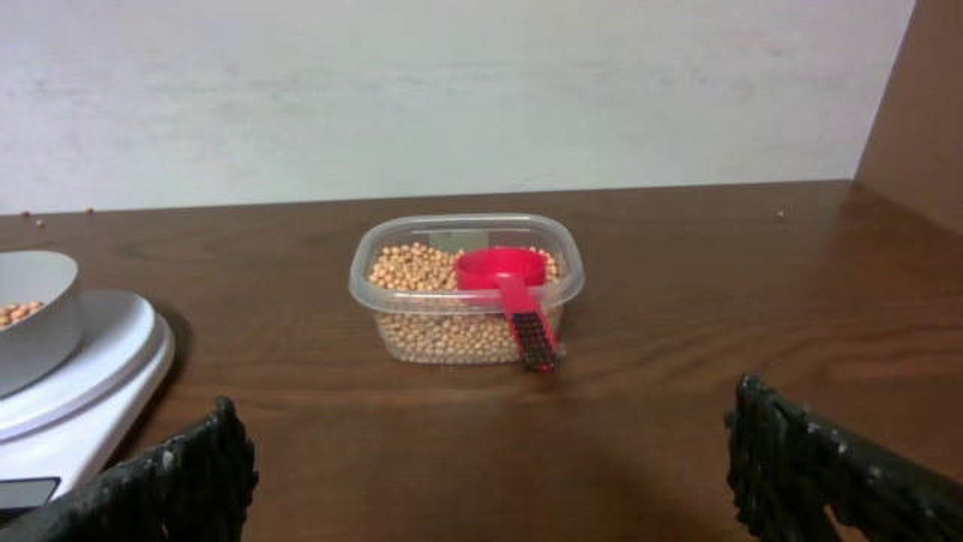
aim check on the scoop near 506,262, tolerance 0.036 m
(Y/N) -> N
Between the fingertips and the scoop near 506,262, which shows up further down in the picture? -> the fingertips
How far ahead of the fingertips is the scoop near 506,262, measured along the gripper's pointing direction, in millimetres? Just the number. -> 265
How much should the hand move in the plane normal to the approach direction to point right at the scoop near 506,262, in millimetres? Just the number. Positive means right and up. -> [20, -78]
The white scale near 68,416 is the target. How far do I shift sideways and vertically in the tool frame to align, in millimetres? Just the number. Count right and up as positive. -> [-242, -127]
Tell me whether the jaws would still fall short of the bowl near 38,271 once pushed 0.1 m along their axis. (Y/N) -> Y
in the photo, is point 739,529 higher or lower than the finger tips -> lower
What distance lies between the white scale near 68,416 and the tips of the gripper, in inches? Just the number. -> 12.3
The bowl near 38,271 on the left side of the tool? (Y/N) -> Y
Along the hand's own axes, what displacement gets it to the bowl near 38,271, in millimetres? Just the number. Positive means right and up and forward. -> [-309, -72, 233]
